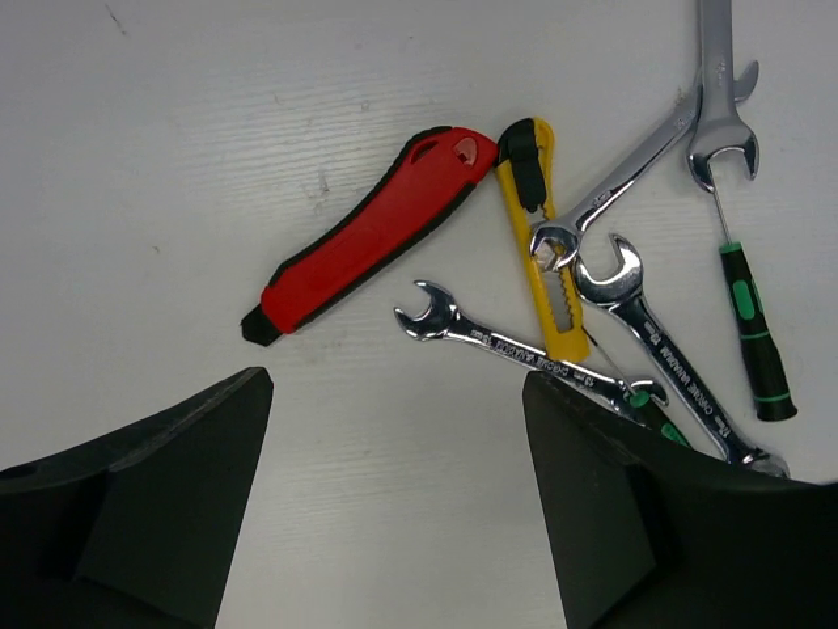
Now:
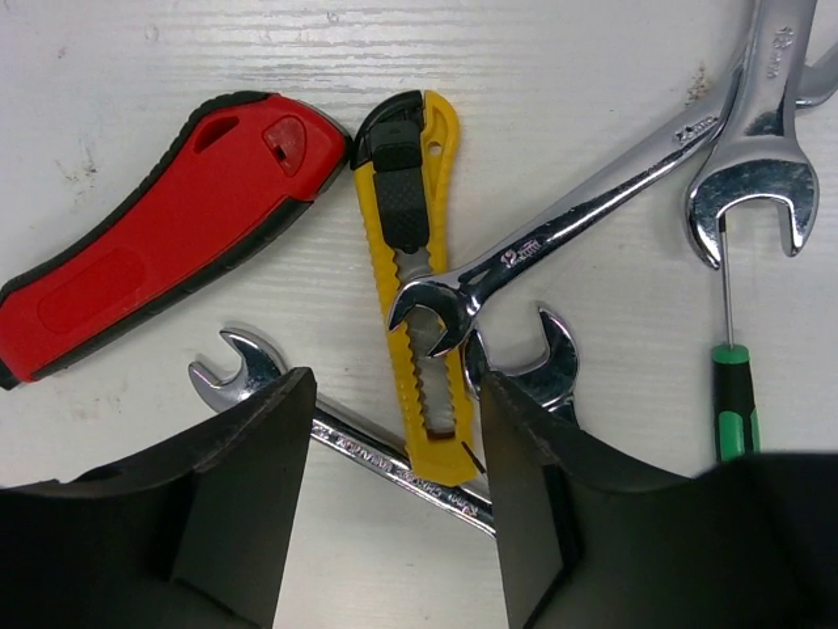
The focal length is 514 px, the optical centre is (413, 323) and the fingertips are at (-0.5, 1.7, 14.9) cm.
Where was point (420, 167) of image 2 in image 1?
[538, 158]
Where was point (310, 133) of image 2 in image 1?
[479, 144]
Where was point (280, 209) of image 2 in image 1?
[463, 190]
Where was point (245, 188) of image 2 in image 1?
[443, 179]
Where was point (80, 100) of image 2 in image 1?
[320, 149]
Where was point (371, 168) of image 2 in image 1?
[508, 163]
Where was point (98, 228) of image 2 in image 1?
[347, 217]
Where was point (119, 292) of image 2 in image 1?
[361, 256]
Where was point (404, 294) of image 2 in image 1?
[538, 234]
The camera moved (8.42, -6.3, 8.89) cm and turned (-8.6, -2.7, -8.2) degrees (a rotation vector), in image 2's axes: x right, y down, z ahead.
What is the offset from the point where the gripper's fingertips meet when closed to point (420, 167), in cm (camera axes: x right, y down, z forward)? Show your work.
In image 1: (538, 158)
Lens distortion: small
Without the rotation = (538, 158) rotated by (8.6, 2.7, 8.2) degrees = (602, 88)
Shift in x = 602 − 420 = 182 px
Pixels from centre = 602 − 413 = 189 px
Depth = (focal length × move right − pixels from centre × move ahead) ÷ shift = (514 × 8.42 − 189 × 8.89) ÷ 182 = (4327.88 − 1680.21) ÷ 182 = 2647.67 ÷ 182 = 14.5 cm
Right of the camera = (x − centre x) × depth ÷ focal length = (420 − 413) × 14.5 ÷ 514 = 0.2 cm
Down from the camera = (y − centre y) × depth ÷ focal length = (167 − 323) × 14.5 ÷ 514 = -4.4 cm
Offset = (right, down, depth) − fingertips = (0.2, -4.4, 14.5) − (-0.5, 1.7, 14.9) = (0.7, -6.1, -0.4) cm
Between the fingers? no
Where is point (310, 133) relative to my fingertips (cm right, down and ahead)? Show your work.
In image 1: (479, 144)
Lens distortion: small
Without the rotation = (479, 144) rotated by (8.6, 2.7, 8.2) degrees = (542, 65)
Shift in x = 542 − 310 = 232 px
Pixels from centre = 542 − 413 = 129 px
Depth = (focal length × move right − pixels from centre × move ahead) ÷ shift = (514 × 8.42 − 129 × 8.89) ÷ 232 = (4327.88 − 1146.81) ÷ 232 = 3181.07 ÷ 232 = 13.7 cm
Right of the camera = (x − centre x) × depth ÷ focal length = (310 − 413) × 13.7 ÷ 514 = -2.7 cm
Down from the camera = (y − centre y) × depth ÷ focal length = (133 − 323) × 13.7 ÷ 514 = -5.1 cm
Offset = (right, down, depth) − fingertips = (-2.7, -5.1, 13.7) − (-0.5, 1.7, 14.9) = (-2.2, -6.8, -1.2) cm
Between the fingers? no
